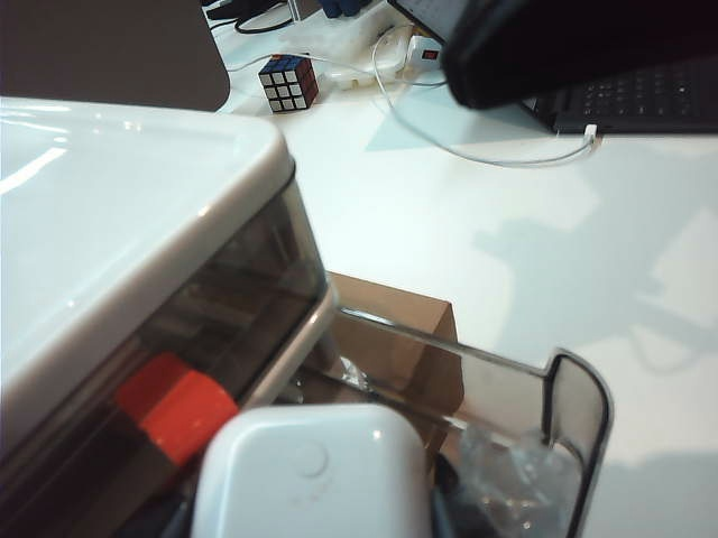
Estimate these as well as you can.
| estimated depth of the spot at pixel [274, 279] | 13 cm. |
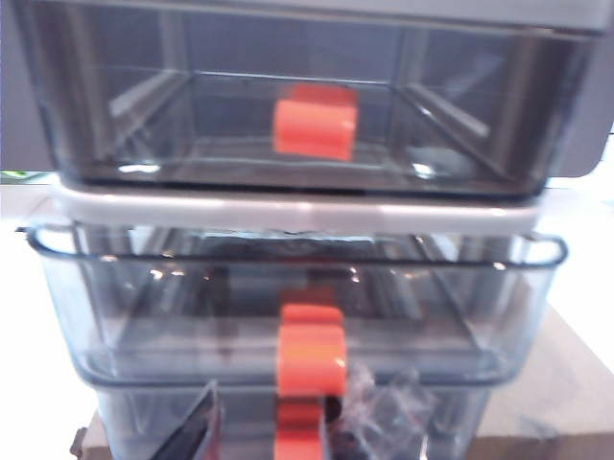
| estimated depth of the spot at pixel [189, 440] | 8 cm. |
